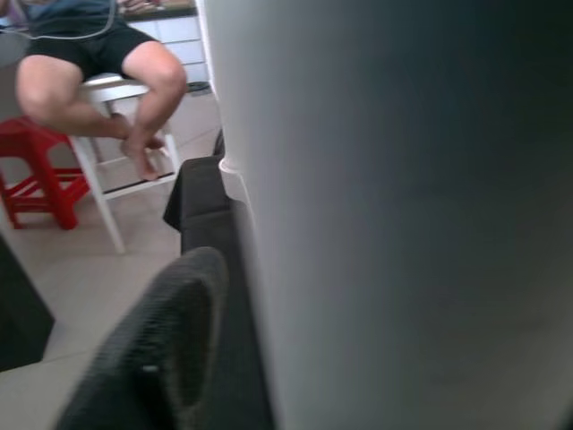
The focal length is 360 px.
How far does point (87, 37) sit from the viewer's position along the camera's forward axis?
93.0 cm

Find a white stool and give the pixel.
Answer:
(107, 89)

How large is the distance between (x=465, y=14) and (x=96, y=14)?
108.6 cm

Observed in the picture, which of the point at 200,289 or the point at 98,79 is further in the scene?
the point at 98,79

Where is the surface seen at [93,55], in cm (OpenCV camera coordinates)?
(-50.6, -40.9, 95.0)

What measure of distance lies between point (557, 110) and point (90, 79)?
3.574 ft

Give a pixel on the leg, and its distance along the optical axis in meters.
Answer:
[159,73], 0.944 meters

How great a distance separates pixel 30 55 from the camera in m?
0.85

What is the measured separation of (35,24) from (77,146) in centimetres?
32.7

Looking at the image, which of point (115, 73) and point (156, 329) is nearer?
point (156, 329)

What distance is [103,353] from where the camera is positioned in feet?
0.18

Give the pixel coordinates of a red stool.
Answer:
[36,179]

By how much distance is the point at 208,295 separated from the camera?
73 millimetres

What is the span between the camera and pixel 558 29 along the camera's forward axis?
0.09 m

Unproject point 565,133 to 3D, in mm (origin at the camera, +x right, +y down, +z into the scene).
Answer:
(86, -24, 111)

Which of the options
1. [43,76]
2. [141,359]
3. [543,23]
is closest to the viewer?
[141,359]

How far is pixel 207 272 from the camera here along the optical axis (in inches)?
3.06

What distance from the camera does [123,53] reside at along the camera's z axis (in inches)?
37.13

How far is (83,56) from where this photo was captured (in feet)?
3.04

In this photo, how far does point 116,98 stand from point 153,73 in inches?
5.63
